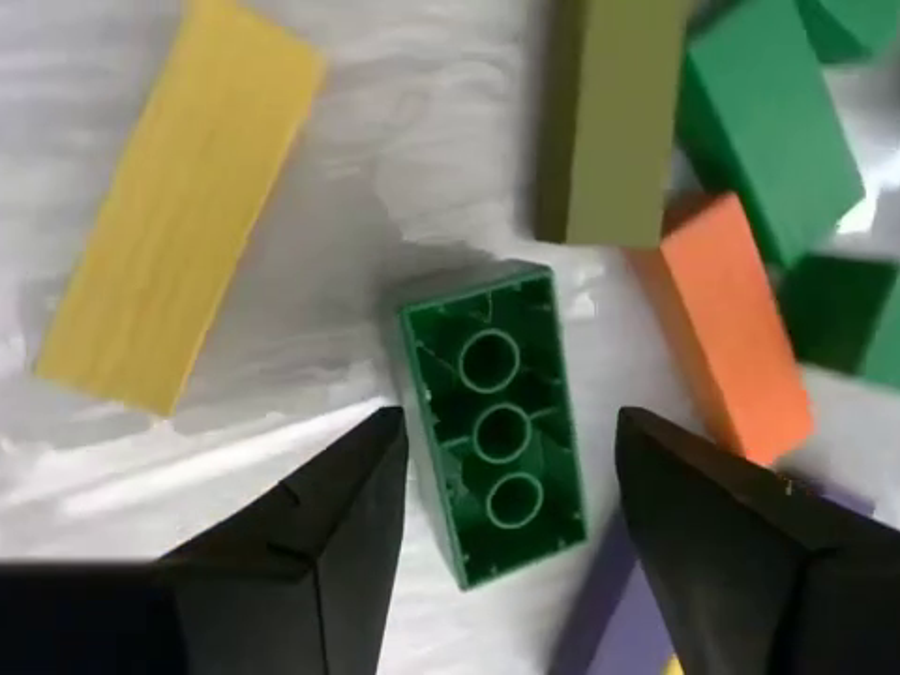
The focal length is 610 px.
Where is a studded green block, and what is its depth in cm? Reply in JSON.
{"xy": [872, 310], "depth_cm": 14.2}
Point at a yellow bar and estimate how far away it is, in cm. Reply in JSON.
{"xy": [235, 87], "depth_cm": 10.6}
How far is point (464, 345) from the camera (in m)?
0.114
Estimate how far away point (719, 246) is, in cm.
14.2
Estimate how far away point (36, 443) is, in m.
0.120
